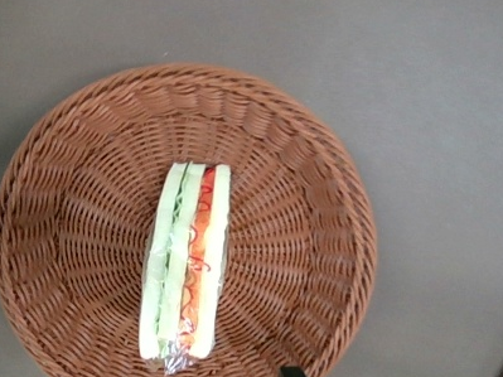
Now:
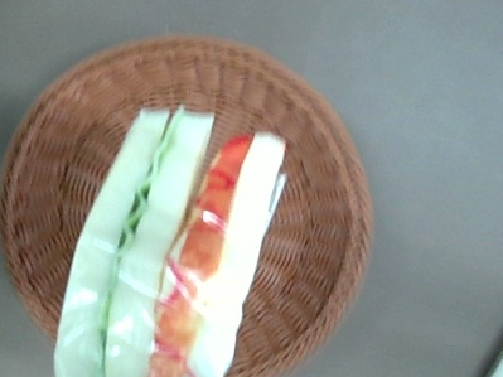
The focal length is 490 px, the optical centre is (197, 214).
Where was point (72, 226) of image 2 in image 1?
[67, 255]
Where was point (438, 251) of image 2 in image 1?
[442, 276]
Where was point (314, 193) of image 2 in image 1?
[317, 222]
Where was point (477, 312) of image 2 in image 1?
[482, 337]
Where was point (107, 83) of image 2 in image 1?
[105, 110]
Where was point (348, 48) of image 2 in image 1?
[350, 73]
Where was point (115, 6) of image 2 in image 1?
[112, 31]
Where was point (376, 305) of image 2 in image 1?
[380, 332]
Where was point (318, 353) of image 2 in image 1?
out of view
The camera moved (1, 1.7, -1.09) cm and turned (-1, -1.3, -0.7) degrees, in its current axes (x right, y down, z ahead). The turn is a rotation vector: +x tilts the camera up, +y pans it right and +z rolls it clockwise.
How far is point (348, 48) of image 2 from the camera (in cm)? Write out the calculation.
Same point in image 1: (350, 73)
Lens distortion: small
Corrected for the turn = (350, 73) rotated by (1, 1.3, 0.7) degrees = (365, 65)
Parallax in x = 365 - 348 = 17 px
Pixels from centre = 365 - 197 = 168 px
Depth = (focal length · move right - pixels from centre · move ahead) / parallax = (490 · 1 - 168 · (-1.09)) / 17 = (490 - (-183.12)) / 17 = 673.12 / 17 = 39.6 cm
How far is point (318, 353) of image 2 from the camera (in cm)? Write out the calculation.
Same point in image 1: out of view, so can't triangulate
Depth ≈ 46.0 cm
